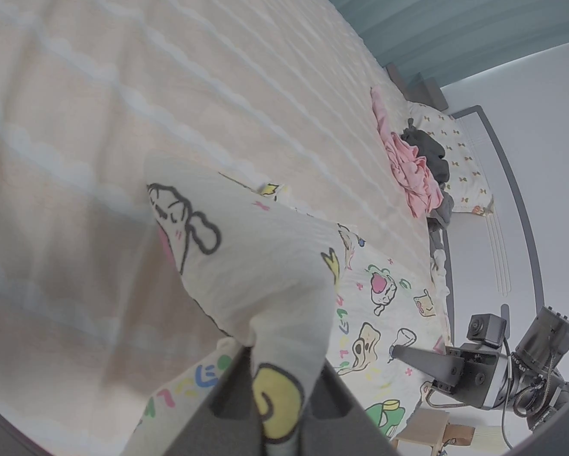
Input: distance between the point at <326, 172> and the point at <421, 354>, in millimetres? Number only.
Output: 244
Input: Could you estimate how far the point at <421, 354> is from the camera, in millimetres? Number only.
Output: 164
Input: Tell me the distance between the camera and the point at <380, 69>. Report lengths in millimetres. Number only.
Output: 906
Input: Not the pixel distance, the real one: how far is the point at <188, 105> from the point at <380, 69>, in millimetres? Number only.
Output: 1148
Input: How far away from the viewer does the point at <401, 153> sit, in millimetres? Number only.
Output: 583
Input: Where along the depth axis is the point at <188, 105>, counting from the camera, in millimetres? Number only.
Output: 171
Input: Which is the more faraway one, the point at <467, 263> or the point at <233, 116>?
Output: point at <467, 263>
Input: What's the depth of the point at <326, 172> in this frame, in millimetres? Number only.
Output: 305
